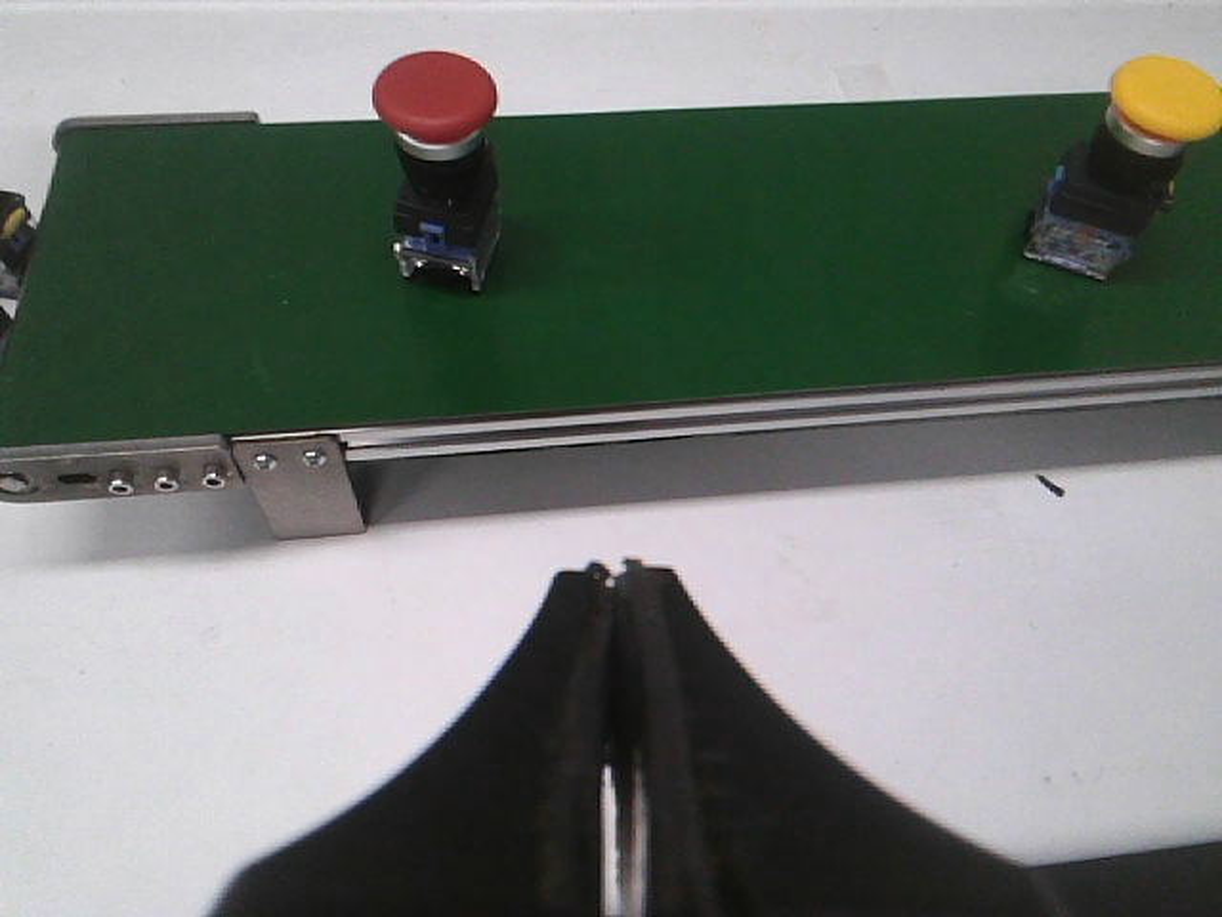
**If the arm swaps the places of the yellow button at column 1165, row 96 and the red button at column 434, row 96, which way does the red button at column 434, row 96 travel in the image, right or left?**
Right.

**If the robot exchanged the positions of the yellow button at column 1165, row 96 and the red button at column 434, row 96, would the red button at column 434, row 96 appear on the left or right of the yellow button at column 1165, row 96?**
Right.

